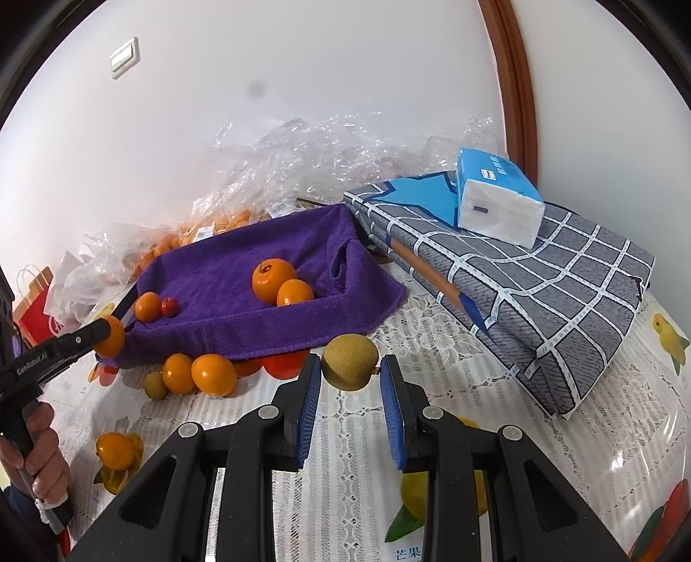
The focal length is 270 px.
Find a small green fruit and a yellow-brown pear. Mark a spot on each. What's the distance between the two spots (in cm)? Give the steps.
Small green fruit: pixel (156, 386), depth ≈ 17.3 cm
Yellow-brown pear: pixel (350, 361), depth ≈ 11.2 cm
Offset in the image plane ≈ 17.3 cm
Depth offset = 17.3 - 11.2 = 6.1 cm
Total distance = √(offset in the image plane² + depth offset²) = √(17.3² + 6.1²) = 18.3 cm
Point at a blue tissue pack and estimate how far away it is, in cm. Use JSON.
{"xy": [497, 203], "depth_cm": 21.5}
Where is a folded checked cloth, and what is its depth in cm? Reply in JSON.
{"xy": [540, 277], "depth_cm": 18.1}
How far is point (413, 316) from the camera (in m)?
0.208
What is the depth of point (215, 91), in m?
0.353
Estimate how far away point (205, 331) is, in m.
0.190
